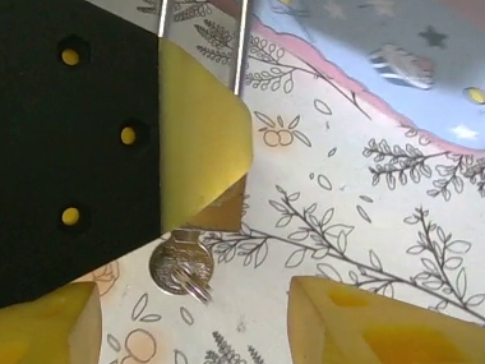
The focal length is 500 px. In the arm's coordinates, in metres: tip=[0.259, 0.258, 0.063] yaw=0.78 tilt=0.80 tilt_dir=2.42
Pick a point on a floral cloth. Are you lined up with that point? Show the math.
Floral cloth: pixel (388, 229)
Going straight down, the gripper lands at: (205, 303)
Gap right in the picture ≈ 0.053 m
Gap up in the picture ≈ 0.019 m
Picture right, in the arm's axes = (cos(yaw), sin(yaw)) = (cos(0.78), sin(0.78)) = (0.711, 0.703)
Picture up, in the arm's axes = (-sin(yaw), cos(yaw)) = (-0.703, 0.711)
Move = gap right × picture right + gap up × picture up = 0.053 × (0.711, 0.703) + 0.019 × (-0.703, 0.711) = (0.024, 0.051) m
Goal = tip + move = (0.259, 0.258) + (0.024, 0.051) = (0.283, 0.309) m
Distance to move = √(0.024² + 0.051²) = 0.056 m
Lined up (within 0.02 m)? 0.056 ≥ 0.02, so no
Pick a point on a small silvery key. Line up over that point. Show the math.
Small silvery key: pixel (182, 267)
Going straight down, the gripper lands at: (205, 303)
Gap right in the picture ≈ -0.004 m
Gap up in the picture ≈ 0.008 m
Picture right, in the arm's axes = (cos(yaw), sin(yaw)) = (cos(0.78), sin(0.78)) = (0.711, 0.703)
Picture up, in the arm's axes = (-sin(yaw), cos(yaw)) = (-0.703, 0.711)
Move = gap right × picture right + gap up × picture up = -0.004 × (0.711, 0.703) + 0.008 × (-0.703, 0.711) = (-0.008, 0.003) m
Goal = tip + move = (0.259, 0.258) + (-0.008, 0.003) = (0.251, 0.261) m
Distance to move = √((-0.008)² + 0.003²) = 0.009 m
Already lined up (within 0.02 m)? 0.009 < 0.02, so yes
